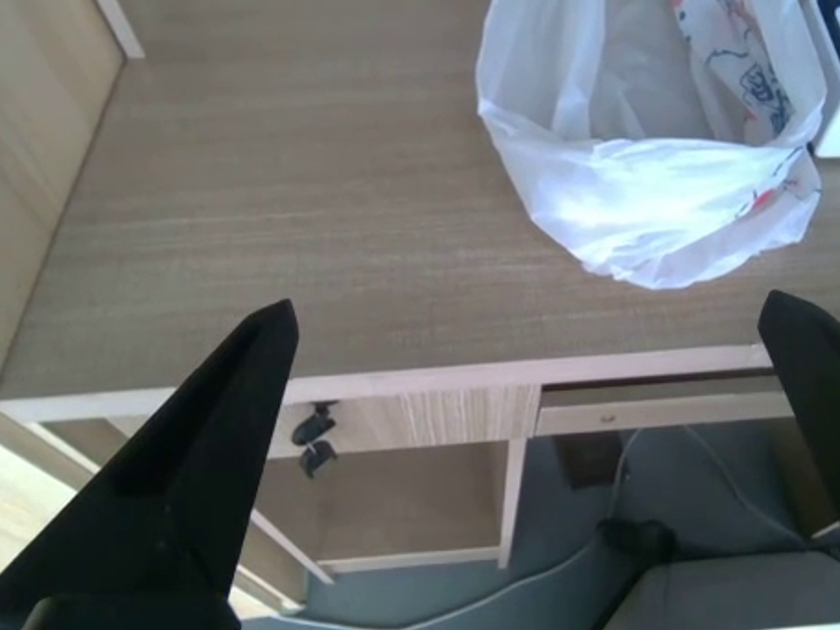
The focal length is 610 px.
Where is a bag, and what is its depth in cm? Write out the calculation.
Location: (654, 148)
Endpoints: (492, 145), (807, 145)
Size in pixels = 807 - 492 = 315 px
Real size ≈ 18.1 cm
Depth = focal length × real size / size in pixels = 610 × 18.1 / 315 = 35.1 cm
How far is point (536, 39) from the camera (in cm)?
44.7
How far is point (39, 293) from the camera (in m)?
0.382
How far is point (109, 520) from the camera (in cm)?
7.7
